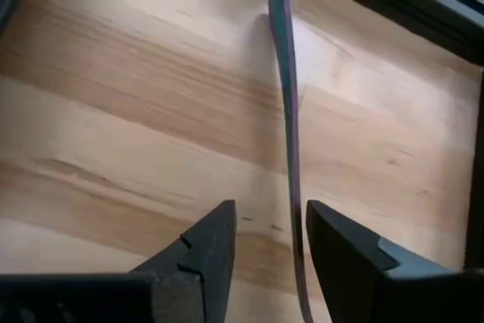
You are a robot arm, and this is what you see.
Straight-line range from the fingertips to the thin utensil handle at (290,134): 34 mm.
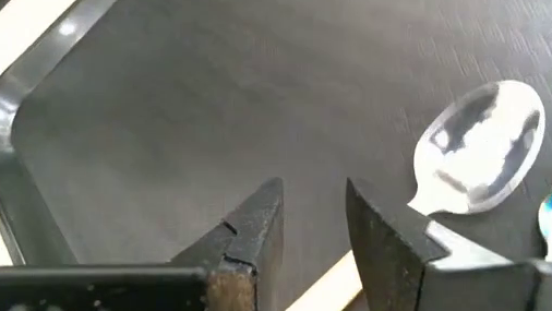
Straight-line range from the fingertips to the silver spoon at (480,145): 96 mm.
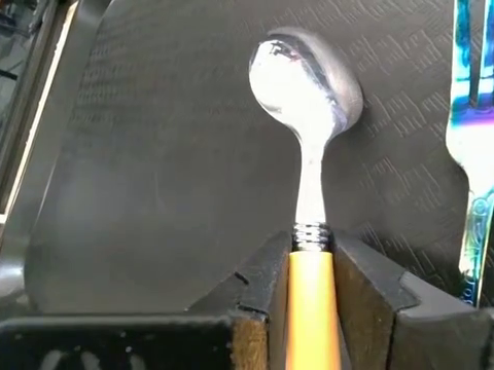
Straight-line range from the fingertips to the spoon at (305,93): 49 mm.
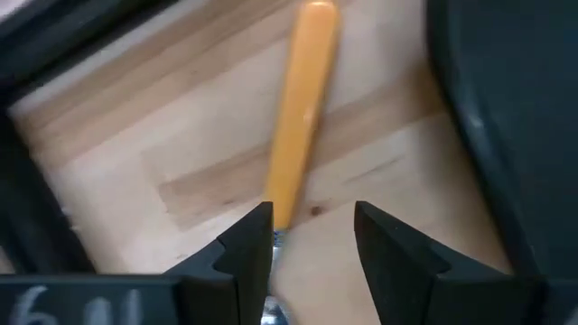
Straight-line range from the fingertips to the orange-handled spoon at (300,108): 45 mm.
